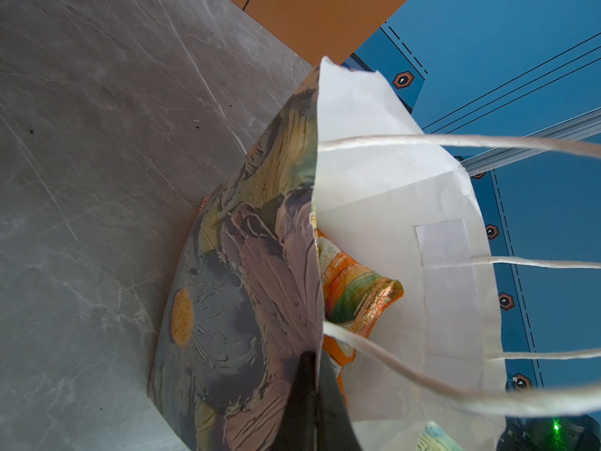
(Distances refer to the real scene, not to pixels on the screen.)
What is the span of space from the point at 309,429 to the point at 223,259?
0.298 ft

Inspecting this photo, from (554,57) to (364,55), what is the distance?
394 mm

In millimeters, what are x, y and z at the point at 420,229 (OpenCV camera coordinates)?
(104, 3, 211)

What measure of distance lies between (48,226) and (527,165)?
3.410 ft

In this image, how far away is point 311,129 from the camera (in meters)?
0.092

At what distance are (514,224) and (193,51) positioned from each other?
89.9cm

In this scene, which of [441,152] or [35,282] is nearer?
[441,152]

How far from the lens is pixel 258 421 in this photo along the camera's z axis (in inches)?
4.16

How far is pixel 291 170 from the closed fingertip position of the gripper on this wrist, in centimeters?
6.9

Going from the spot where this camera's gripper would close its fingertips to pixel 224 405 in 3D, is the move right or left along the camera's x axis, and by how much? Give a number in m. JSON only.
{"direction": "left", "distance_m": 0.043}

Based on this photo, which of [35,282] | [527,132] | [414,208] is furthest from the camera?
[527,132]

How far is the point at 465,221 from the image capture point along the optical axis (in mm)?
193

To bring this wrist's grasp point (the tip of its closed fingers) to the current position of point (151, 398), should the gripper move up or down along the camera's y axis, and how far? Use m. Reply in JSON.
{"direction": "down", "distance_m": 0.104}

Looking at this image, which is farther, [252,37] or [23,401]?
[252,37]

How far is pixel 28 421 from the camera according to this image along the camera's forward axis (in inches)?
8.51

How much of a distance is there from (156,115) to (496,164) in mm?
917

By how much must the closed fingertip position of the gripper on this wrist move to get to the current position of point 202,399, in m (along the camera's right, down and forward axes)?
(-0.061, 0.042, 0.054)

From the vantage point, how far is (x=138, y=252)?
0.924 feet

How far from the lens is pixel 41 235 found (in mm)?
241

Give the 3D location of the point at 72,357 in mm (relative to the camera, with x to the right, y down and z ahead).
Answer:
(-197, 107, 237)

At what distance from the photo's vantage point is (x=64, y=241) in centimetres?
25.0

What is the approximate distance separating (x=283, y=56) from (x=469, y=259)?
1.545ft

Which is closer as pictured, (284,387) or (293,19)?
(284,387)

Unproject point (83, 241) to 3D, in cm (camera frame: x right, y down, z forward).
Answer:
(-20.5, 1.4, 25.8)

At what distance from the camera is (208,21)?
398mm

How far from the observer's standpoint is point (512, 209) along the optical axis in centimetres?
72.4

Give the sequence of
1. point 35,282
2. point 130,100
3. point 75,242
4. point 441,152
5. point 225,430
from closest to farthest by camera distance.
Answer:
point 225,430, point 441,152, point 35,282, point 75,242, point 130,100
